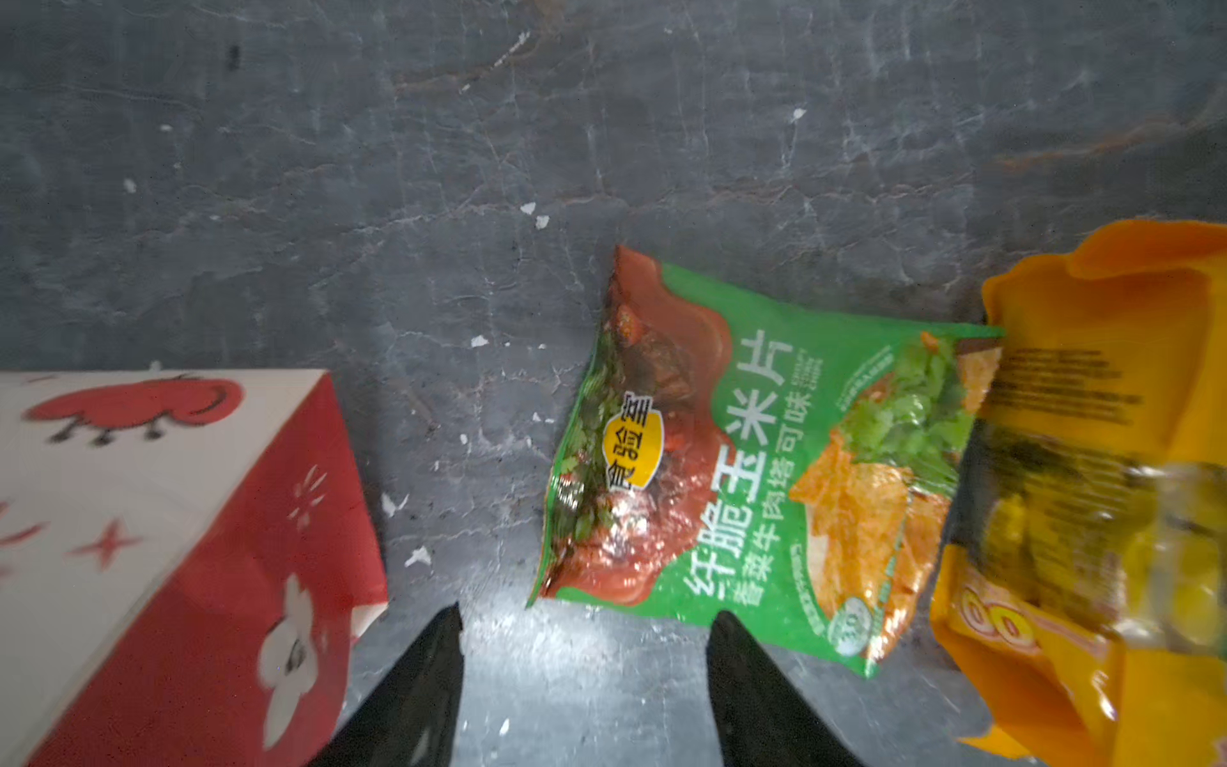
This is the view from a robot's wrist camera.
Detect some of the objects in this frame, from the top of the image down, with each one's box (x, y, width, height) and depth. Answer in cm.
1. green snack bag: [530, 247, 469, 429], 14.6 cm
2. red and white box: [0, 370, 387, 397], 8.6 cm

